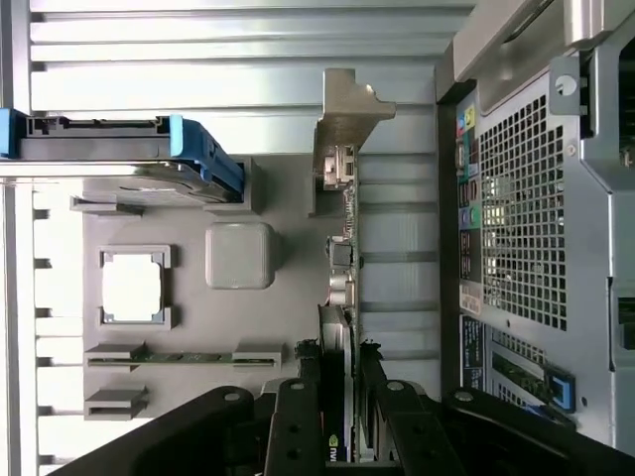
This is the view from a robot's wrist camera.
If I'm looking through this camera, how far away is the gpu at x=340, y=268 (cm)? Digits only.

15.6

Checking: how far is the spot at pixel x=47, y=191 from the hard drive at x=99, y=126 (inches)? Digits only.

8.2

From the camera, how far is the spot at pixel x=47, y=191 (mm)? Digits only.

317

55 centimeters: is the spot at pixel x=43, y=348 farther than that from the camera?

no

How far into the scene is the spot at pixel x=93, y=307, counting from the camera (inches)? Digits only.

11.8

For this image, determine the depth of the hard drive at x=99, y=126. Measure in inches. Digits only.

6.2

